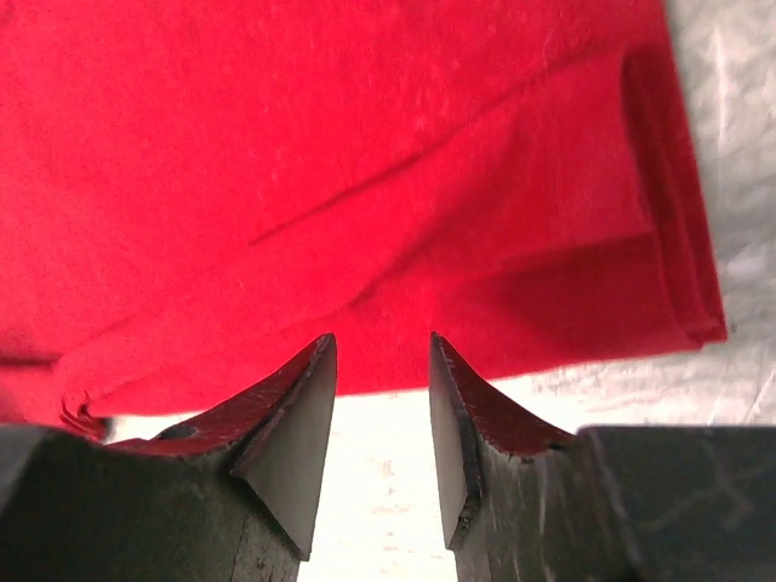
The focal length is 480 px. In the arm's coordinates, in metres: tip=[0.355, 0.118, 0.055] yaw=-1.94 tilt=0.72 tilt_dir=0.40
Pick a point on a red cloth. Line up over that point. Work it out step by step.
Red cloth: pixel (238, 181)
Where the gripper would land: (439, 303)
Offset right in the image ≈ -0.100 m
Offset up in the image ≈ 0.039 m
Image right, in the arm's axes = (cos(yaw), sin(yaw)) = (cos(-1.94), sin(-1.94)) = (-0.361, -0.933)
Image up, in the arm's axes = (-sin(yaw), cos(yaw)) = (0.933, -0.361)
Move = offset right × image right + offset up × image up = -0.100 × (-0.361, -0.933) + 0.039 × (0.933, -0.361) = (0.072, 0.079) m
Target = tip + move = (0.355, 0.118) + (0.072, 0.079) = (0.427, 0.197) m
Length of the move = √(0.072² + 0.079²) = 0.107 m
Lined up before moving (within 0.02 m)? 0.107 ≥ 0.02, so no
